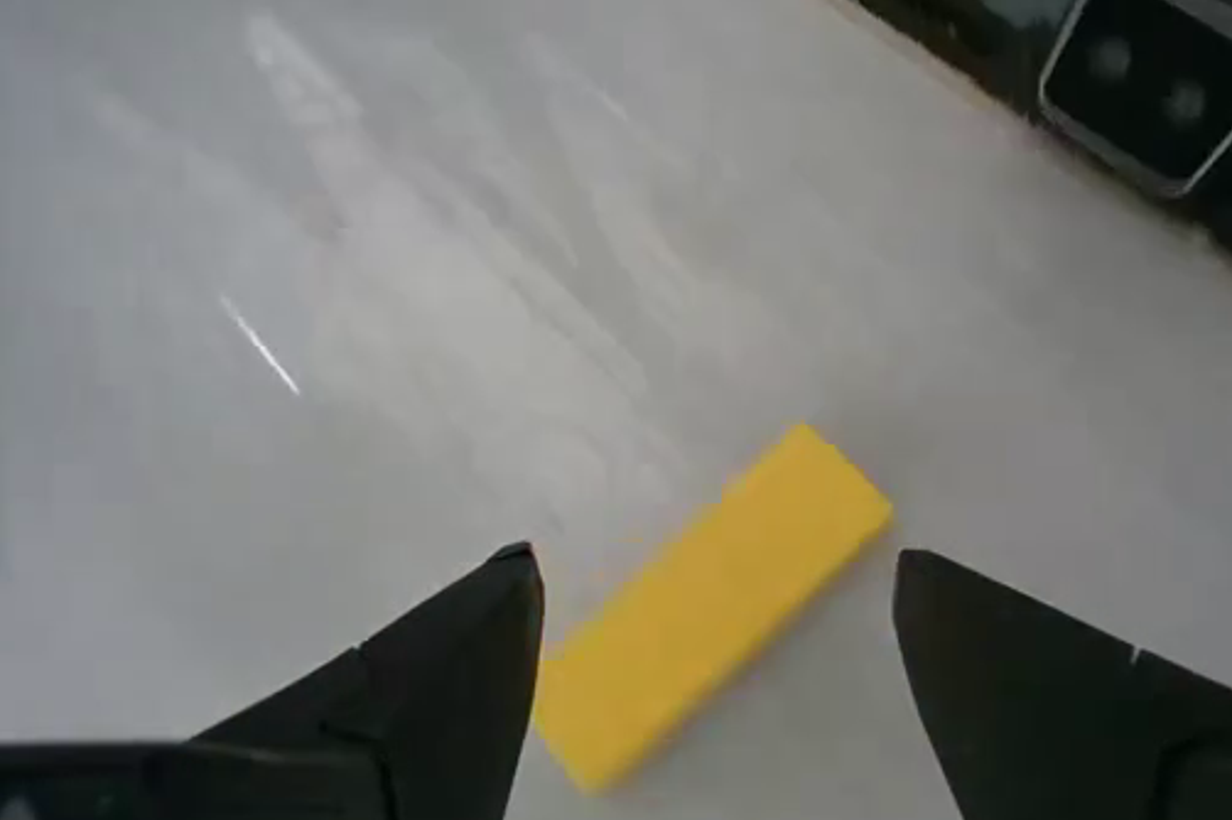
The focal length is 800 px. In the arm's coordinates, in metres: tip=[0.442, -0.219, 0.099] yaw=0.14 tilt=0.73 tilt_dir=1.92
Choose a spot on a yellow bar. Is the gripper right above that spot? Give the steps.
Yellow bar: pixel (705, 605)
Going straight down, the gripper lands at: (759, 648)
Gap right in the picture ≈ -0.012 m
Gap up in the picture ≈ 0.010 m
Picture right, in the arm's axes = (cos(yaw), sin(yaw)) = (cos(0.14), sin(0.14)) = (0.990, 0.140)
Picture up, in the arm's axes = (-sin(yaw), cos(yaw)) = (-0.140, 0.990)
Move = gap right × picture right + gap up × picture up = -0.012 × (0.990, 0.140) + 0.010 × (-0.140, 0.990) = (-0.013, 0.008) m
Goal = tip + move = (0.442, -0.219) + (-0.013, 0.008) = (0.429, -0.211) m
Length of the move = √((-0.013)² + 0.008²) = 0.015 m
Lined up (within 0.02 m)? 0.015 < 0.02, so yes
